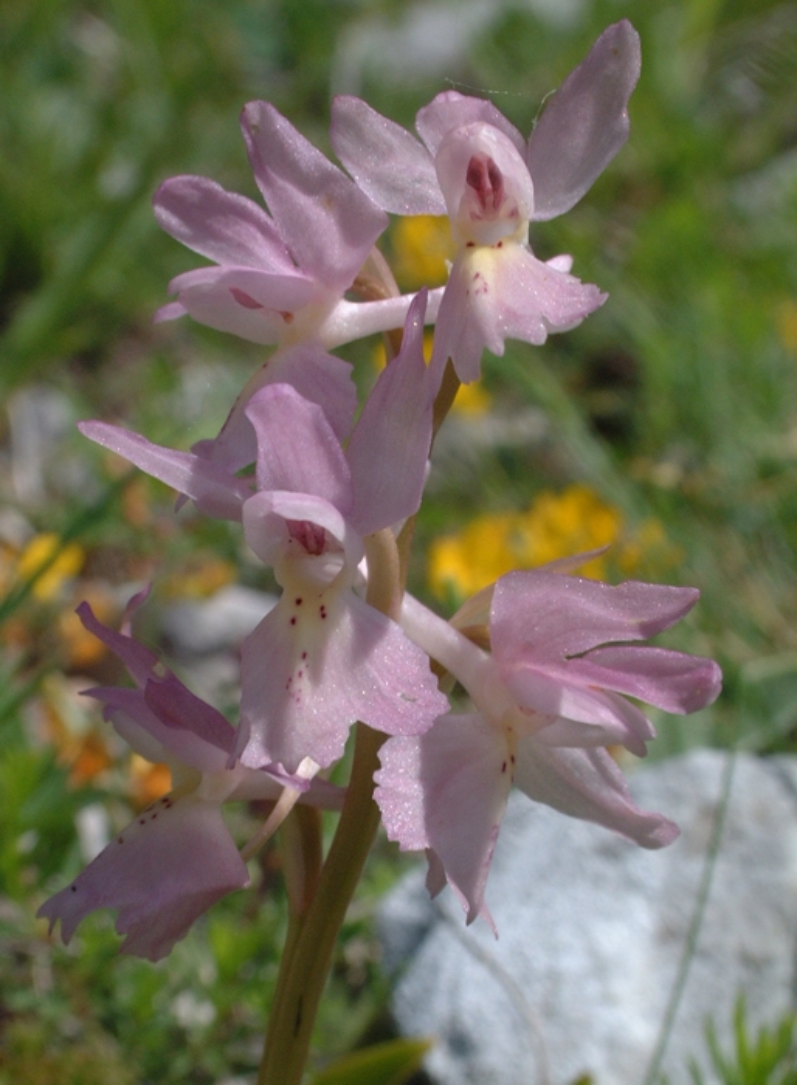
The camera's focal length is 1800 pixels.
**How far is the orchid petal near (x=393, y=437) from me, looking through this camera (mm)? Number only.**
101

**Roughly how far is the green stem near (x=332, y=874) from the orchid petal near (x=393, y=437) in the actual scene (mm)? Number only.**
28

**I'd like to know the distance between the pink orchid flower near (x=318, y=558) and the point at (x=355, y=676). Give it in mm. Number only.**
8

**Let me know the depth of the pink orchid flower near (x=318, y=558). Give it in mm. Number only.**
105

